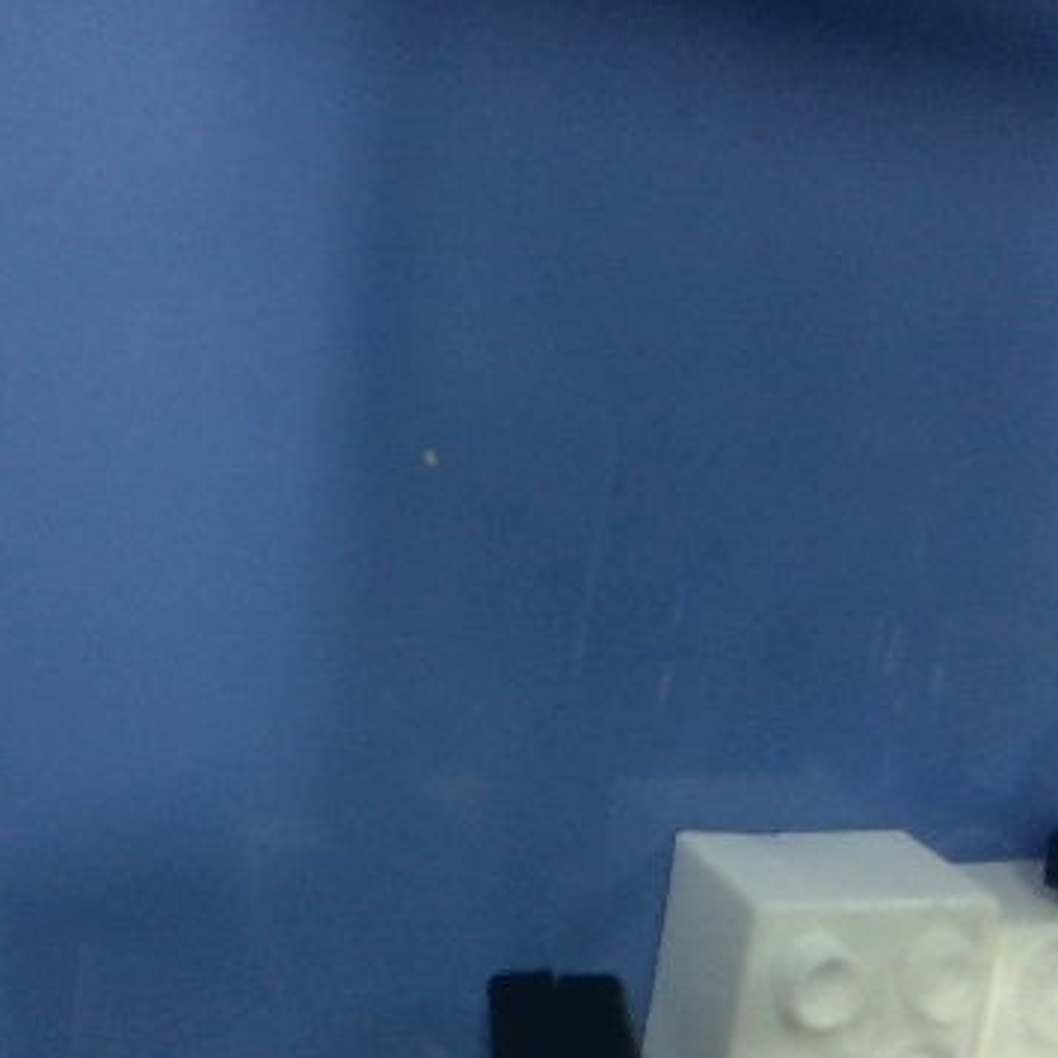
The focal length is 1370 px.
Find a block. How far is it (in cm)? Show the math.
Location: (825, 970)
Edge pixels: (660, 964), (979, 1016)
Span in the image = √((979 - 660)² + (1016 - 964)²) = 323 px
True span ≈ 3.7 cm
Depth = focal length · true span / span in the image = 1370 · 3.7 / 323 = 15.7 cm
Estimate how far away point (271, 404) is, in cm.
14.0
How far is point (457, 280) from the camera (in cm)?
14.3
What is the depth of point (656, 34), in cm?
14.3
